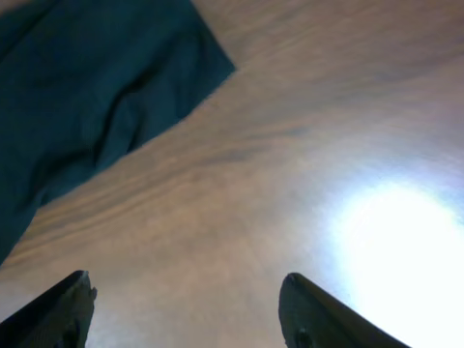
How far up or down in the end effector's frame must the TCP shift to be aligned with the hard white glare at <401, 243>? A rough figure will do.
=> 9 cm down.
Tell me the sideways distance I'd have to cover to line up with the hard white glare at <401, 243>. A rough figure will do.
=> 18 cm right.
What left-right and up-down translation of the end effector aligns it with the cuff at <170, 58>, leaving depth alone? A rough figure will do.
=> 1 cm left / 5 cm up.
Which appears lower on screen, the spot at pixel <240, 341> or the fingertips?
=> The spot at pixel <240, 341>.
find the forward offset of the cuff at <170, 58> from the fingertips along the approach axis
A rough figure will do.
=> 21 cm.
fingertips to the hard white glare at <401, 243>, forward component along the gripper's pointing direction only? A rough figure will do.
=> 15 cm.
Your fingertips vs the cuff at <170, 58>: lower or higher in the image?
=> Lower.
